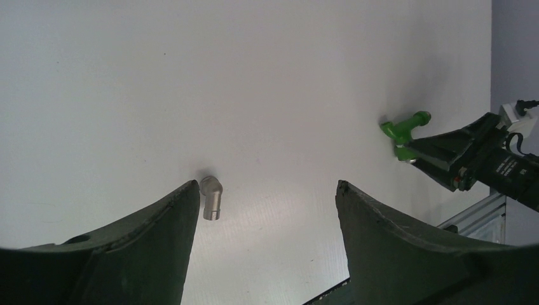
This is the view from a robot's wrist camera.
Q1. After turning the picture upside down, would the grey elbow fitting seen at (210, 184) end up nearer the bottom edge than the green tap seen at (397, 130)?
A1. no

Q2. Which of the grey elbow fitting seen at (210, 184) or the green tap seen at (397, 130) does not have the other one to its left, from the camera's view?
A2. the grey elbow fitting

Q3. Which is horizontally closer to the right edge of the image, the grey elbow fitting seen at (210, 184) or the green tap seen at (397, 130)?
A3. the green tap

